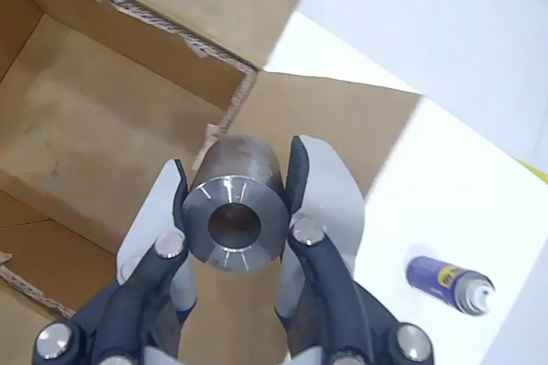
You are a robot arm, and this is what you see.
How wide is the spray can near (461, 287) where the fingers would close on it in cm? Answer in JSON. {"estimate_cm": 3.9}
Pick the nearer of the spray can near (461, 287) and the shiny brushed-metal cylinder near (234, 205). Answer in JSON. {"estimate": "shiny brushed-metal cylinder"}
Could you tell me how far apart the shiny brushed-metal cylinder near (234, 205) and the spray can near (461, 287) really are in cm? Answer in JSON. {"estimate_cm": 31.8}
